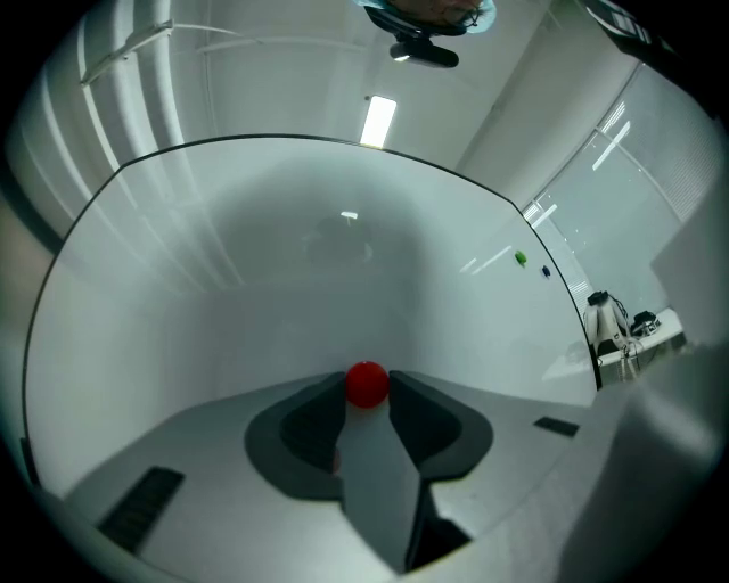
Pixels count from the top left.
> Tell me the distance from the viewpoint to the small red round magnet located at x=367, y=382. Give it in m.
0.100
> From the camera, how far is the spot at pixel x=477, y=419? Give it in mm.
48
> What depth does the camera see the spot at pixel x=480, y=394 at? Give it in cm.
12.2
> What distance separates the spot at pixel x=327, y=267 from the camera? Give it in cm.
14.1
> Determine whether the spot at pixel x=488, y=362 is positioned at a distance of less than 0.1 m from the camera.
no
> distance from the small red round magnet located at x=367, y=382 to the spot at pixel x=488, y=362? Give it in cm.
12.5
